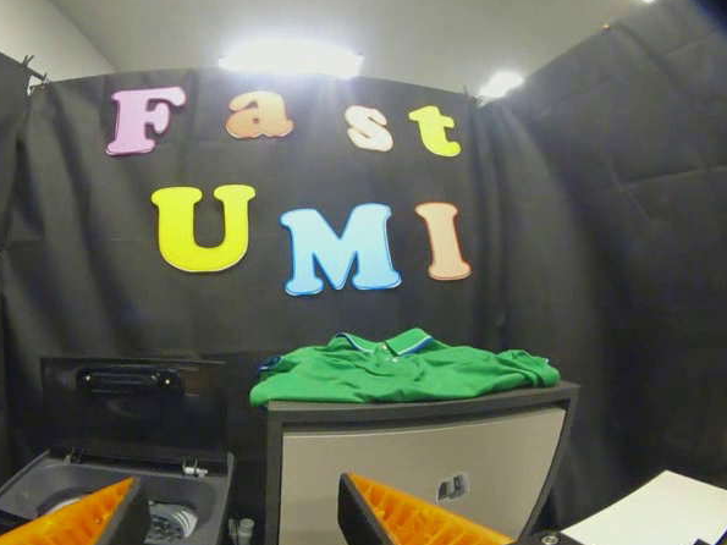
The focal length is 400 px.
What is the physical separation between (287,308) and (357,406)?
767 mm

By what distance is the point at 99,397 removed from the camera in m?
0.55

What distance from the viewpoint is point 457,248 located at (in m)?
1.32

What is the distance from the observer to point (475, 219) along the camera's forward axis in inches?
54.43

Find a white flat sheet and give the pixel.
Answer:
[659, 526]

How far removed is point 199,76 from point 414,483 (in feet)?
4.94

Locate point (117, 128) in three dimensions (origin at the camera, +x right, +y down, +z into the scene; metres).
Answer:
(-0.754, -0.577, 1.061)

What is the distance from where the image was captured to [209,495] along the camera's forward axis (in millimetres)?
490

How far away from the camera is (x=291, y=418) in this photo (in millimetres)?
380

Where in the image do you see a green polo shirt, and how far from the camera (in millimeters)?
(403,365), 546 millimeters

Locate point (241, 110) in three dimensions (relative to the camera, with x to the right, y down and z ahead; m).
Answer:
(-0.377, -0.654, 1.239)

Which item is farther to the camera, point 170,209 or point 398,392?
point 170,209

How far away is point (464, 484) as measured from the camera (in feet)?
1.37

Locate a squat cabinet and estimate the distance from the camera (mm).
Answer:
[423,471], 407 mm

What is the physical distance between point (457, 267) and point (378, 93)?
800mm

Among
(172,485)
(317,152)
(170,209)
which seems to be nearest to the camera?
(172,485)

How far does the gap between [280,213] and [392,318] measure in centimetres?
49.9

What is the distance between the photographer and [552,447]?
0.45 m

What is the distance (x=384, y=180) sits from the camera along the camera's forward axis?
1.31 metres

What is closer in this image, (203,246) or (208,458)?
(208,458)
